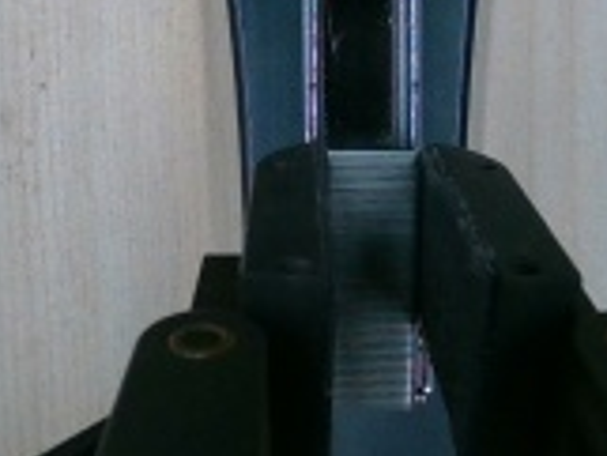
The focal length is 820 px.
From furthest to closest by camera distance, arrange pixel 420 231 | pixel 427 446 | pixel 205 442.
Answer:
pixel 427 446 → pixel 420 231 → pixel 205 442

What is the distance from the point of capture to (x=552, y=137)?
0.525ft

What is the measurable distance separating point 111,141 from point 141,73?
0.58 inches

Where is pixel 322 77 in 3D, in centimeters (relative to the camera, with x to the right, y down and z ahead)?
(0.3, -2.0, 10.9)

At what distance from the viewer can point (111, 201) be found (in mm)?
163

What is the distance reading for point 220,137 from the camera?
161mm

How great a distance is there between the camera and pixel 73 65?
159mm

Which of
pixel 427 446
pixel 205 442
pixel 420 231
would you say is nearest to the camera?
pixel 205 442

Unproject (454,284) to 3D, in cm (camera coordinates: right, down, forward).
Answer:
(1.6, 0.6, 8.7)

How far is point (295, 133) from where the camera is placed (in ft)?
0.45

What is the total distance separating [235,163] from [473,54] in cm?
5.1

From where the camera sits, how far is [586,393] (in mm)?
69

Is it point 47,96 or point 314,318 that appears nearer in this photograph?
point 314,318

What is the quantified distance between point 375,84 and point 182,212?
6.6 centimetres

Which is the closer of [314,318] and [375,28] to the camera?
[314,318]

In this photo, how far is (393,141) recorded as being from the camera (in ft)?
0.36

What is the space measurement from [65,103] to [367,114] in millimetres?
76

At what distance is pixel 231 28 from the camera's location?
0.14 m

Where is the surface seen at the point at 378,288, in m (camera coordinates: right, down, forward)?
(0.010, 0.008, 0.112)

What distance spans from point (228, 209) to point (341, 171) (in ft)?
0.19

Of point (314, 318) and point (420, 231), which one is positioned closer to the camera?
point (314, 318)

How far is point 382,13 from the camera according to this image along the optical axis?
12.1 centimetres
